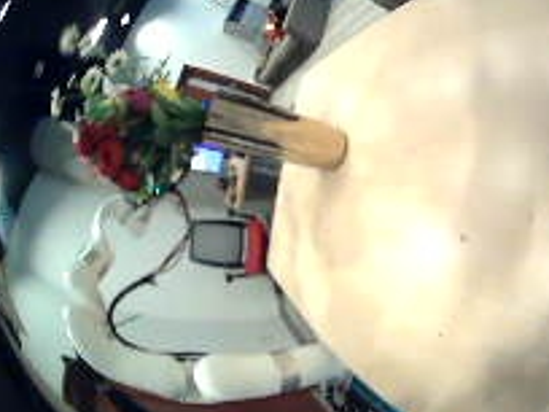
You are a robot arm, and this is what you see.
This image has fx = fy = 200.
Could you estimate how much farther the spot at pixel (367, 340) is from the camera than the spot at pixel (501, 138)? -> 18 centimetres, approximately.
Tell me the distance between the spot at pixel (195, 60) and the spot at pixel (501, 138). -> They're about 437 centimetres apart.
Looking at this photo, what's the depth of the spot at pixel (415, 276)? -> Estimated at 23 centimetres.
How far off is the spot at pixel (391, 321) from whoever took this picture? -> I'd say 26 centimetres.
